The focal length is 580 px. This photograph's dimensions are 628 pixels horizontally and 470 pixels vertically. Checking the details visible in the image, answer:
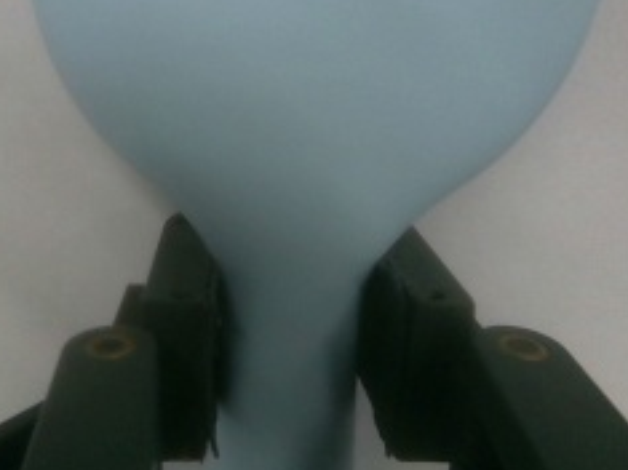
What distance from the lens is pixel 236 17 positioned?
0.07 m

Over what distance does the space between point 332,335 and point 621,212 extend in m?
0.07

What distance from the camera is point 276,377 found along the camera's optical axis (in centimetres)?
8.4

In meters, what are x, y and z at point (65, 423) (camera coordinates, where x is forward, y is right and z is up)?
(0.053, -0.024, -0.018)

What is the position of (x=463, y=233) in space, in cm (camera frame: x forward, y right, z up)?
(12.1, 2.9, 0.0)

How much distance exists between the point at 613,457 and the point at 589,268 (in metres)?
0.08

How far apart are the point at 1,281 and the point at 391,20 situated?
8.8cm

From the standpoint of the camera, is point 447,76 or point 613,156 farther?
point 613,156

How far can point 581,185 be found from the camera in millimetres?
123

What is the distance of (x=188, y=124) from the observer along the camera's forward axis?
0.07 metres

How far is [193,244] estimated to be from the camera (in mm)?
83

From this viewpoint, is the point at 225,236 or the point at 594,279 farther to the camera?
the point at 594,279

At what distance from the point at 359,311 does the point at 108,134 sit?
4.4cm

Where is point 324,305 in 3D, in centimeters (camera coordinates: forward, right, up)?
(8.4, 0.1, -1.0)

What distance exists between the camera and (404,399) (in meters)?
0.08

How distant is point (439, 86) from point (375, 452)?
0.08m

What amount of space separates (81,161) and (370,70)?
0.06 metres

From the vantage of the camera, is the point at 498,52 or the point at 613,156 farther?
the point at 613,156

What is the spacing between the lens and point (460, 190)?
0.391ft

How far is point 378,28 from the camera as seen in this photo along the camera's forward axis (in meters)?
0.07

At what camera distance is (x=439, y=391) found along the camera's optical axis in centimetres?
7.7
